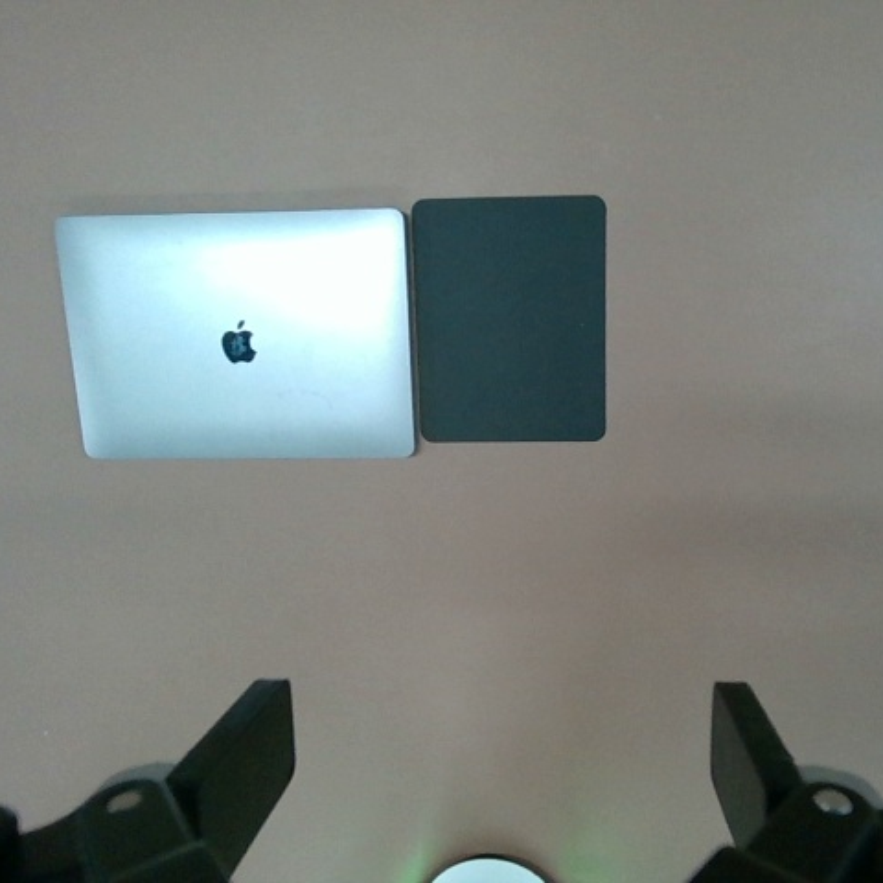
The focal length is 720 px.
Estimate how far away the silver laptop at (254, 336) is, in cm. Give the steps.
True span ≈ 30.4 cm
Edge pixels: (71, 341), (409, 332)
Span in pixels = √((409 − 71)² + (341 − 332)²) = 338 px
Depth = focal length × true span / span in pixels = 720 × 30.4 / 338 = 64.8 cm
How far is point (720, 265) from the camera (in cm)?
60.1
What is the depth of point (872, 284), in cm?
60.0
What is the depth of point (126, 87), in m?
0.591
